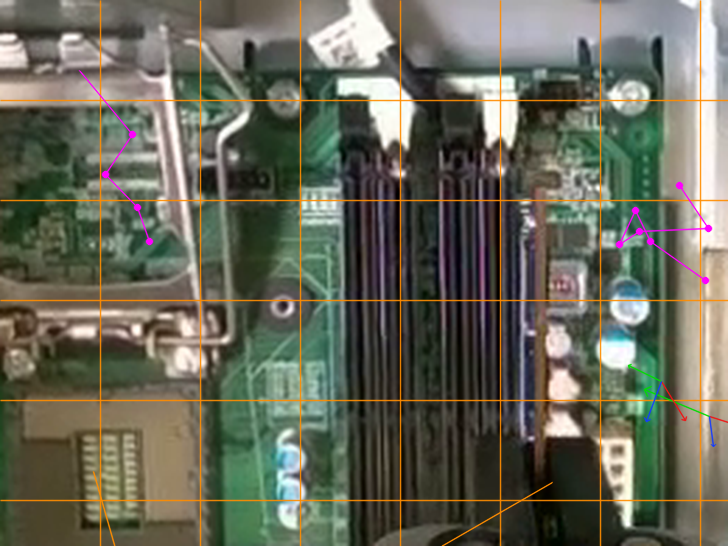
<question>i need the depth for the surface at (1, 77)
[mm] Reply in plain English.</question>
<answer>The image puts the surface at (1, 77) at a depth of 208 mm.</answer>
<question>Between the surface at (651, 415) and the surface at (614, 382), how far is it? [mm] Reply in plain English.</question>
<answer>As the crow flies, the surface at (614, 382) to the surface at (651, 415) is 12 mm.</answer>
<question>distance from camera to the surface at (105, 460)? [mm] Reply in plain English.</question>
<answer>The surface at (105, 460) is at a depth of 246 mm.</answer>
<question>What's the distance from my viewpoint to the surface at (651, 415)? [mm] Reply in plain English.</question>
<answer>Along the camera's viewing axis, the surface at (651, 415) is 239 mm out.</answer>
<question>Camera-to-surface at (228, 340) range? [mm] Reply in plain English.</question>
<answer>The camera is separated from the surface at (228, 340) by 237 mm.</answer>
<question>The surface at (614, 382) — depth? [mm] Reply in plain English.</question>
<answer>The range from the camera to the surface at (614, 382) is 235 mm.</answer>
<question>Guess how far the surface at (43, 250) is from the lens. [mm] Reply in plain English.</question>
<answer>The surface at (43, 250) is at a depth of 239 mm.</answer>
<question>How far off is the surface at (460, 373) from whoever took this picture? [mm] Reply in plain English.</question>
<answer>The estimated depth of the surface at (460, 373) from the camera is 233 mm.</answer>
